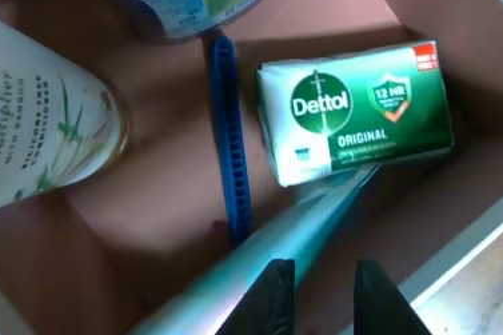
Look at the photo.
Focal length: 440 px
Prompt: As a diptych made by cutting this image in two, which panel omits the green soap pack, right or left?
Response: left

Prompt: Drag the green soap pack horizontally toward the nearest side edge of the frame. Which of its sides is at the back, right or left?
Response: left

